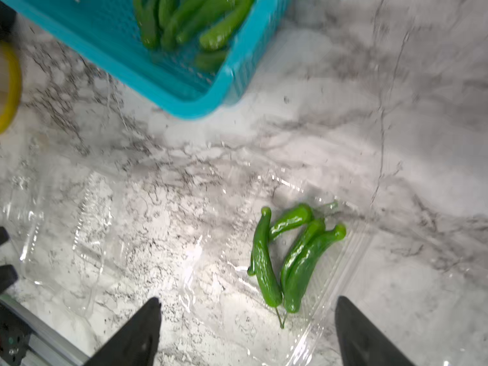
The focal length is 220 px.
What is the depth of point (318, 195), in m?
0.244
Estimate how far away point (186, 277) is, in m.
0.287
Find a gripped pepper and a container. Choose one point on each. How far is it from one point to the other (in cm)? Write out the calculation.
Gripped pepper: pixel (298, 215), depth ≈ 23.4 cm
Container: pixel (220, 294), depth ≈ 27.4 cm
Difference in the image plane ≈ 13.1 cm
Depth difference = 27.4 - 23.4 = 4.0 cm
Total distance = √(difference in the image plane² + depth difference²) = √(13.1² + 4.0²) = 13.7 cm
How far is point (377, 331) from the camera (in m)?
0.076
